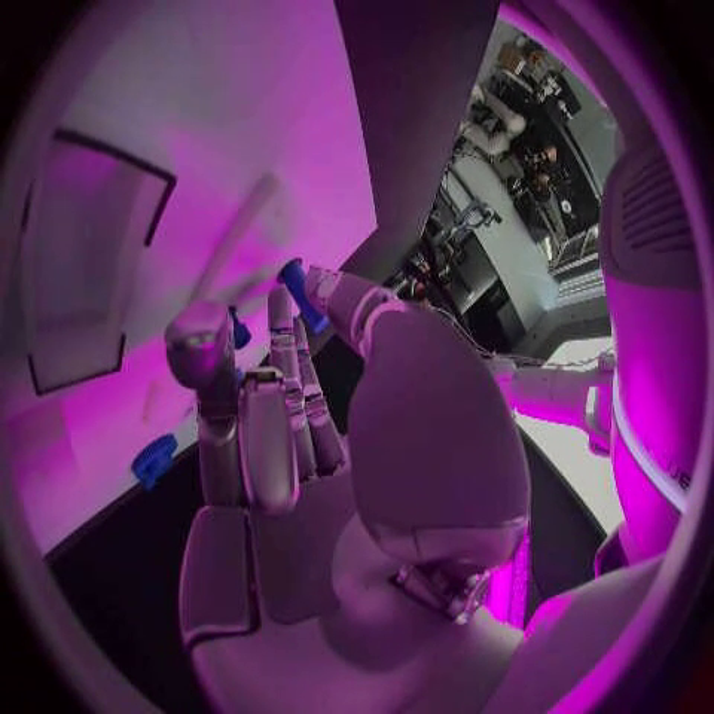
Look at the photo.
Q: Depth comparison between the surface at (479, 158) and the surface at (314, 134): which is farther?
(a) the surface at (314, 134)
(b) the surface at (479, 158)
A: b
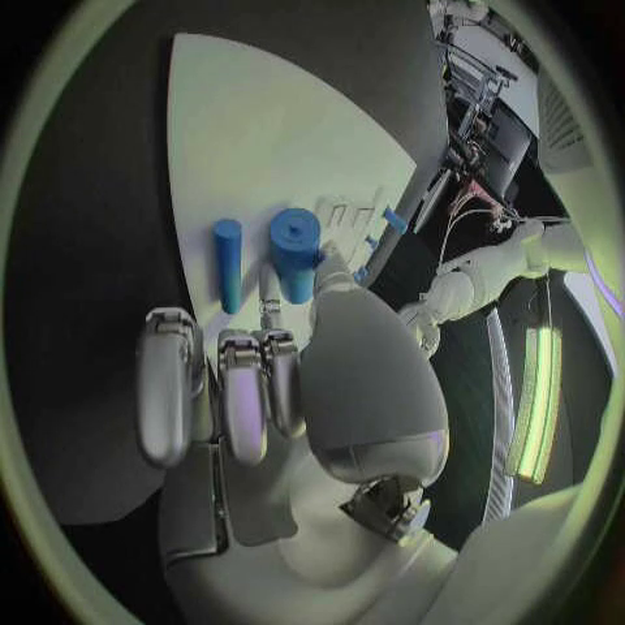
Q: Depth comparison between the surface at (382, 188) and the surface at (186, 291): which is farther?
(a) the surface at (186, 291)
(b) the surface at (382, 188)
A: b
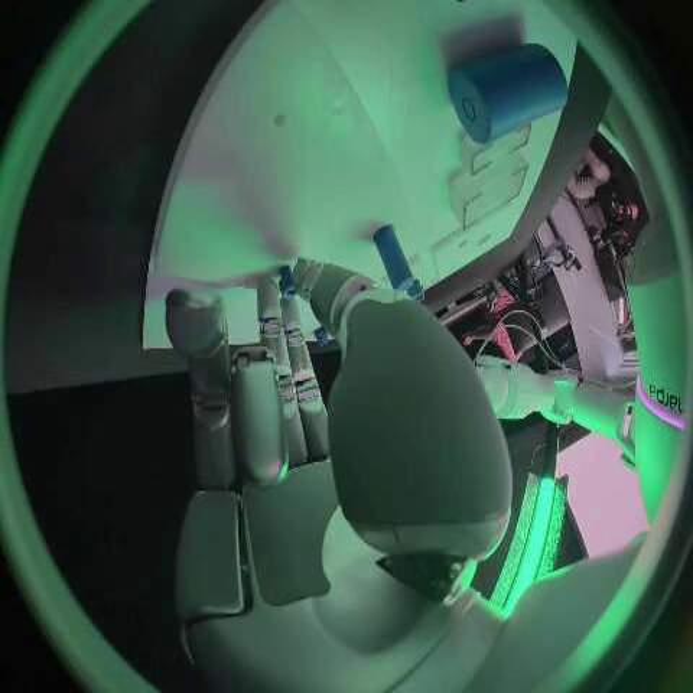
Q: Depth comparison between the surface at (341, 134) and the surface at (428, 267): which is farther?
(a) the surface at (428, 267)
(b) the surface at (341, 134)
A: a
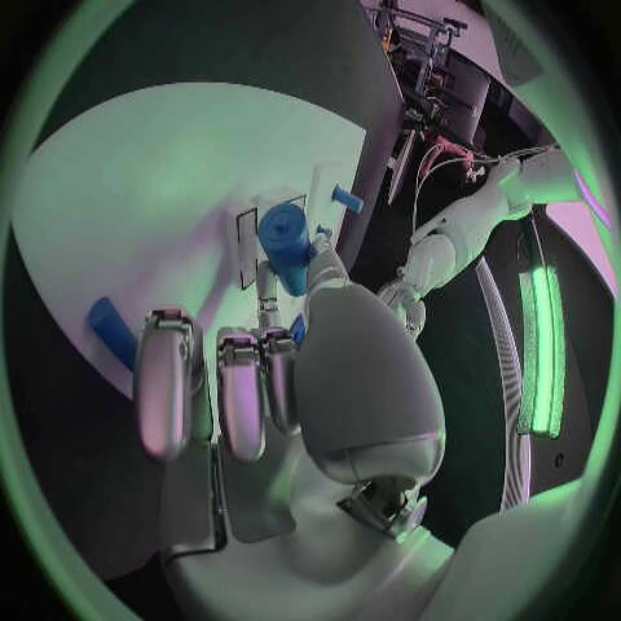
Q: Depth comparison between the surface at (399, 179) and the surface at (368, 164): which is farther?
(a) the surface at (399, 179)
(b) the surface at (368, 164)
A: a
